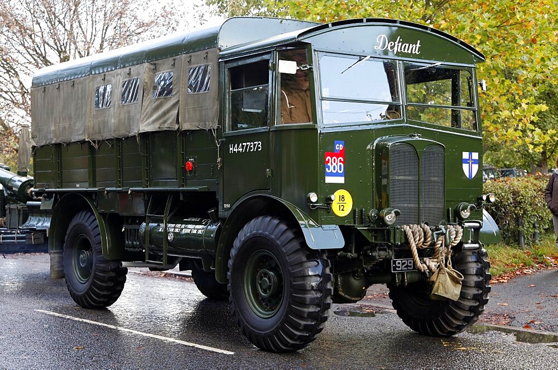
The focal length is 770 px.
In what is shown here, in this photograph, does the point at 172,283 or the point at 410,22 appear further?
the point at 172,283

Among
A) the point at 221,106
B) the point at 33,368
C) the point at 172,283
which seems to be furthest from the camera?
the point at 172,283

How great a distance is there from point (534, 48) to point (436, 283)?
8.43m

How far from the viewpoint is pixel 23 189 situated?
14570 mm

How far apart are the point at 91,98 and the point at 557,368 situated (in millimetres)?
7296

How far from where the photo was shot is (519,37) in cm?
1392

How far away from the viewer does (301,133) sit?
25.0 feet

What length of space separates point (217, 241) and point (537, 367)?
11.8 feet

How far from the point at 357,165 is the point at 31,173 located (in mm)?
19138

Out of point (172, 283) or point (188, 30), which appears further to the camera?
point (172, 283)

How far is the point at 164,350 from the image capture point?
788cm

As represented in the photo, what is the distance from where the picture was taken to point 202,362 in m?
7.30

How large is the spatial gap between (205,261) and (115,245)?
2205mm

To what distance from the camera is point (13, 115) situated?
2647 centimetres

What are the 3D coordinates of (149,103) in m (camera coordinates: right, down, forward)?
(-1.67, -1.05, 9.92)

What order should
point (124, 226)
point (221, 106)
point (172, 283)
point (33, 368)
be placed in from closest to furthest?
point (33, 368), point (221, 106), point (124, 226), point (172, 283)

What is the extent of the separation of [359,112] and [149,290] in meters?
5.99

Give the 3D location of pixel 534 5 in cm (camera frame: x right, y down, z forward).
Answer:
(472, -332, 1418)

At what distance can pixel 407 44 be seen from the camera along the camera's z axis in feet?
27.4

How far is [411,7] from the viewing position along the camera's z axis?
49.3 feet

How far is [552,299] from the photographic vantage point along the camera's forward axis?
10.7 metres

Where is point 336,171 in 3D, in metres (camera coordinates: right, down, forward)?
(0.57, -0.14, 7.58)
